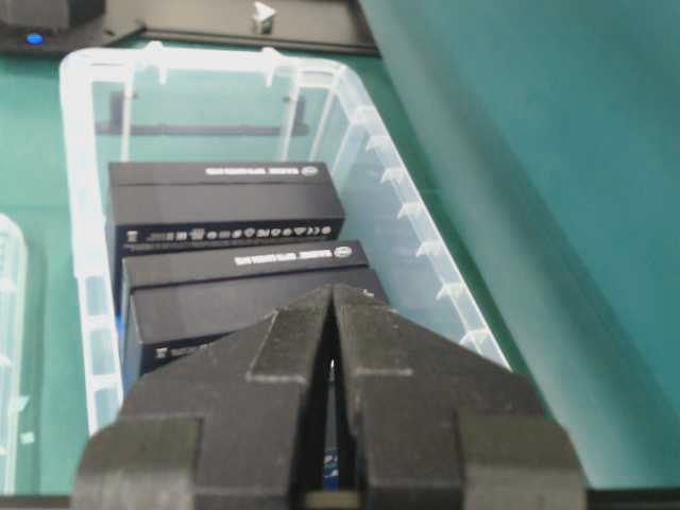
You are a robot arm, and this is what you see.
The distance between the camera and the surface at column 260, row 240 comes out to 0.442 meters.
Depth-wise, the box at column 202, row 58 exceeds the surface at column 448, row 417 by 0.365 meters.
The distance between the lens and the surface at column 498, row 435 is 0.075 meters.
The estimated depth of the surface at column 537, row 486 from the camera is 0.069 meters.
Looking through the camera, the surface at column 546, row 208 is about 0.580 meters away.
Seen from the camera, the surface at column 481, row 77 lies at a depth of 0.669 meters.
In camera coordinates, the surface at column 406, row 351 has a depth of 0.099 meters.
